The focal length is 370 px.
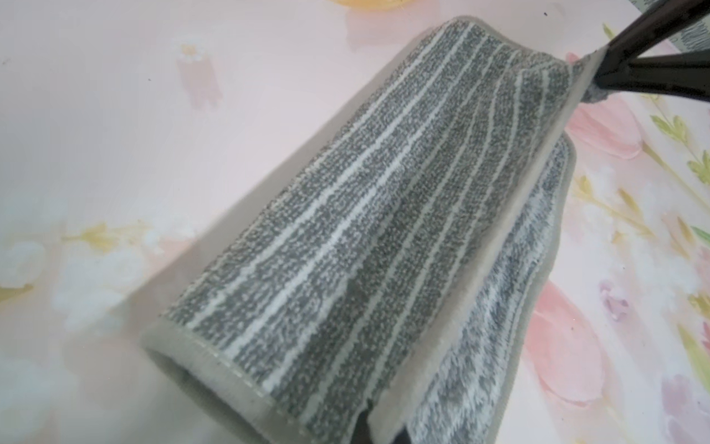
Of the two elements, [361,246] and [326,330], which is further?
[361,246]

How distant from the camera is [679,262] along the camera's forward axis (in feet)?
0.822

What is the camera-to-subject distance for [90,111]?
0.522 ft

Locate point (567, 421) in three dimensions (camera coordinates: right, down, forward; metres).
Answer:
(0.101, 0.089, 0.171)

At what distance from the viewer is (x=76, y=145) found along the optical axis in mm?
152

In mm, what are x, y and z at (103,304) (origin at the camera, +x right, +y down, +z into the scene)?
(-85, 26, 133)

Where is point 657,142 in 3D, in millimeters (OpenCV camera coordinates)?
(268, -66, 311)

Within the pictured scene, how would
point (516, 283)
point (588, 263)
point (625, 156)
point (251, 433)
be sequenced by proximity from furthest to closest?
point (625, 156)
point (588, 263)
point (516, 283)
point (251, 433)

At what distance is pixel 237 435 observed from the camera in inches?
5.09

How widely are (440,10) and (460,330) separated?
22.7 cm

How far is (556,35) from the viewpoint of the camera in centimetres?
32.6

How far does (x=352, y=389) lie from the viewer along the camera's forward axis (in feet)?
0.436

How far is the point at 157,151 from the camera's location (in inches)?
6.34

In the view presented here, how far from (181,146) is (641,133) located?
1.168 ft

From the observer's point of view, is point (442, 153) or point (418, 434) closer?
point (418, 434)

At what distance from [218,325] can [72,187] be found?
0.074 meters

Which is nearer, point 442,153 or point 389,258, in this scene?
point 389,258

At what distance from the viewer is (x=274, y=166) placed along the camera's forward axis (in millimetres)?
175

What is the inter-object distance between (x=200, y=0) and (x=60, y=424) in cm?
18.6

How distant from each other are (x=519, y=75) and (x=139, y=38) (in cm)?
22.7

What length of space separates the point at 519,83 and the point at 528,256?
119mm

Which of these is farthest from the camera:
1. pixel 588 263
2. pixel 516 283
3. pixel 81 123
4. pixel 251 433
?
pixel 588 263

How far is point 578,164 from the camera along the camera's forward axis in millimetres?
257
